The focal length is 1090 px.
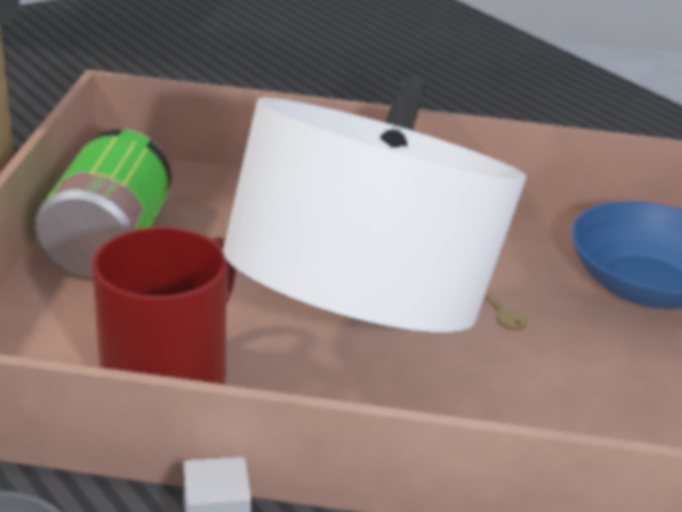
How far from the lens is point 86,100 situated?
3.071 feet

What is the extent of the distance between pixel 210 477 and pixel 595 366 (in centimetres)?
30.1

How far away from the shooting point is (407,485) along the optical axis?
0.61 meters

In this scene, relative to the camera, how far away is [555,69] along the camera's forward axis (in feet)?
4.01

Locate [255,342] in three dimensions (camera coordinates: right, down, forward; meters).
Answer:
(-0.060, 0.060, 0.756)

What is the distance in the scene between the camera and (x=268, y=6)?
132.6cm

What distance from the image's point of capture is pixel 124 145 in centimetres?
83.2

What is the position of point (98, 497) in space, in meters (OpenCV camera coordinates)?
(-0.140, 0.139, 0.626)

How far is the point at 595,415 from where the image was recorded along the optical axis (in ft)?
2.35

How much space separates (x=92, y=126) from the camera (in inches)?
37.80

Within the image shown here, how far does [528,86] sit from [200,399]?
0.69 meters

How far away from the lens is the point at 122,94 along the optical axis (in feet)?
3.11

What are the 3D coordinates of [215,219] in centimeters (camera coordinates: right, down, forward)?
(-10.2, -2.9, 89.2)

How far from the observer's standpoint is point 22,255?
0.83 metres
